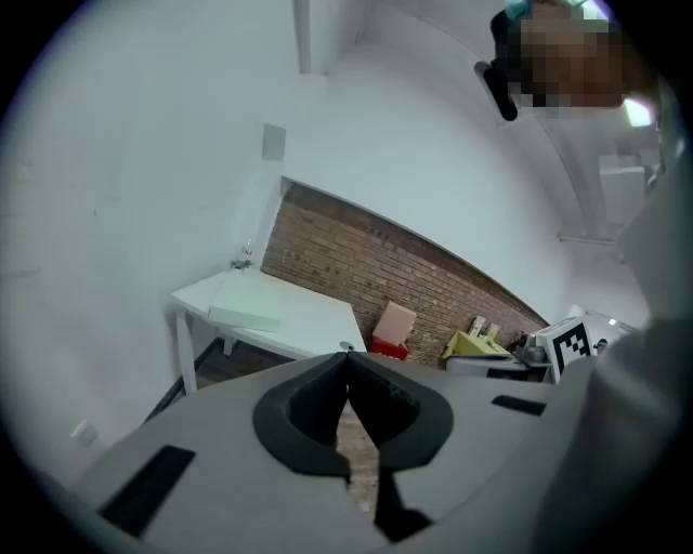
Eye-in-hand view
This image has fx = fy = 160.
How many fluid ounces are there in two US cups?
16 fluid ounces
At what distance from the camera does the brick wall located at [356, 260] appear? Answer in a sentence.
In camera coordinates, the brick wall located at [356, 260] has a depth of 1.41 m.
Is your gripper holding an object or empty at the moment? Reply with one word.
Empty
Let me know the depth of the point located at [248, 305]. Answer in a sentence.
The point located at [248, 305] is at a depth of 0.56 m.
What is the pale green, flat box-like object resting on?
A white table
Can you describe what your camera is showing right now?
A tilted fisheye view past the dark gripper fingers shows a room with white walls, a brick section, a white table with a pale box-like object on it, and more items further back, with a person partly visible at the upper right.
